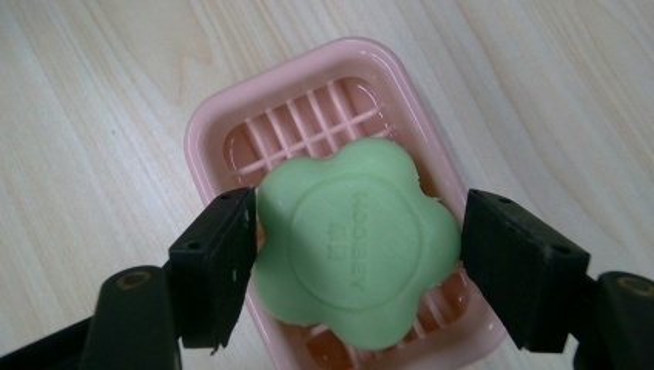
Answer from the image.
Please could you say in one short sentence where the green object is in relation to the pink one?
The green flower-shaped soap is over the pink slatted soap dish, between the gripper's black fingers.
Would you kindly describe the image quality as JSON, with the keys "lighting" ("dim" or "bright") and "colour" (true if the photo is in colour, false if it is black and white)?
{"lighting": "dim", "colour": true}
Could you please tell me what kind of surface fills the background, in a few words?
A light wood-grain surface
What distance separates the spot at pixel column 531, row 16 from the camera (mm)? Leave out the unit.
154
